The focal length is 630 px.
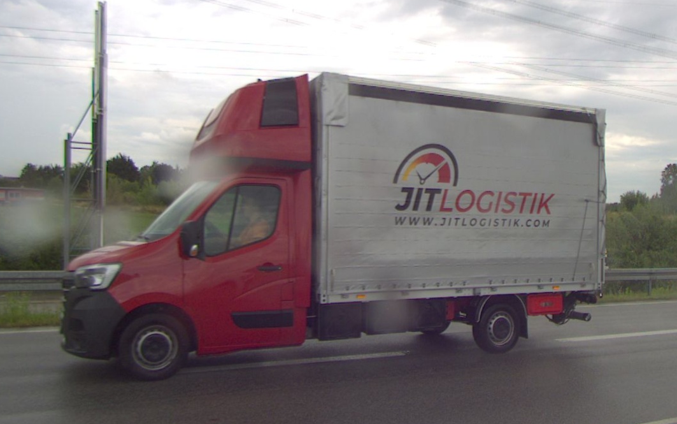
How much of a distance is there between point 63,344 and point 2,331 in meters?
1.47

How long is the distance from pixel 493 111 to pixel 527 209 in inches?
51.9

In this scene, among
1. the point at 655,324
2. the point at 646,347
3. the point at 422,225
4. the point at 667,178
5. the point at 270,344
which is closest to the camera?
the point at 270,344

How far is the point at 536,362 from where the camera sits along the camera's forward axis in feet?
23.5

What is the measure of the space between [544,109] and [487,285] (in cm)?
242

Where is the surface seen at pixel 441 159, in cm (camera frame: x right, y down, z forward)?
(127, -62, 761)

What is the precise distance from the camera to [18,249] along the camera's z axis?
2618cm

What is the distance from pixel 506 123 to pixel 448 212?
1441 millimetres

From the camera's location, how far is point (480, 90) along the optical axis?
7.90 meters

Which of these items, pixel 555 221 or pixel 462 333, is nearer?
pixel 555 221

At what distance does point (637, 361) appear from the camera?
723 centimetres

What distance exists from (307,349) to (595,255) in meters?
4.30

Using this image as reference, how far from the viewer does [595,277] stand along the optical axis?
8.62 meters

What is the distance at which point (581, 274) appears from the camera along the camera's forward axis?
8485 millimetres

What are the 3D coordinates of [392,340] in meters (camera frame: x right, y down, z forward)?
(0.67, 1.51, 7.58)

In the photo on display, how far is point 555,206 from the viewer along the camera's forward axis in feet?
27.4

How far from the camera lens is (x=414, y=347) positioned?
7639 mm

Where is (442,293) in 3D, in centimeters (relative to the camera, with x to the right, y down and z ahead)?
(130, 97, 767)

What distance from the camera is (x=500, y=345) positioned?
8.21 meters

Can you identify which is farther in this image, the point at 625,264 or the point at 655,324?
the point at 655,324

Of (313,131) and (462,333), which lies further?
(462,333)

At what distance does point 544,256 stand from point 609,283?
50.6 inches

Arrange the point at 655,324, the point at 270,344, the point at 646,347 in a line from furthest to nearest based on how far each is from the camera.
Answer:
the point at 655,324 → the point at 646,347 → the point at 270,344
